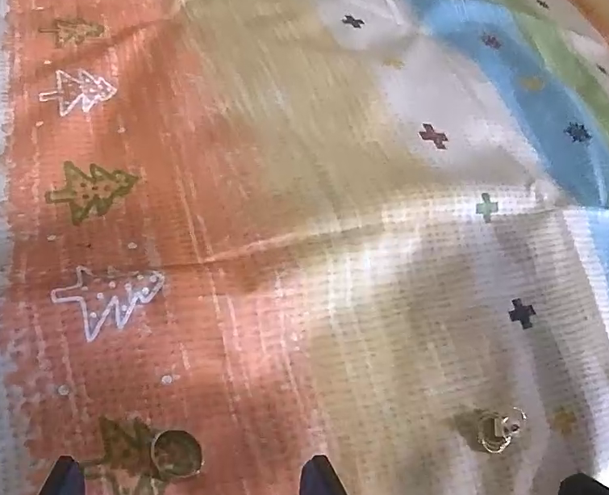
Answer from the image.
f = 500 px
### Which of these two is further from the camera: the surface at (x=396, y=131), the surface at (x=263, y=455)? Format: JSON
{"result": "surface at (x=396, y=131)"}

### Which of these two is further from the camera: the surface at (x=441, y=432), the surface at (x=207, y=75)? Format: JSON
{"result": "surface at (x=207, y=75)"}

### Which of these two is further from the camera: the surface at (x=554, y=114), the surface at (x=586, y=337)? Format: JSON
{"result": "surface at (x=554, y=114)"}

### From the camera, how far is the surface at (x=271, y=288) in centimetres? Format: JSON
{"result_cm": 20.2}

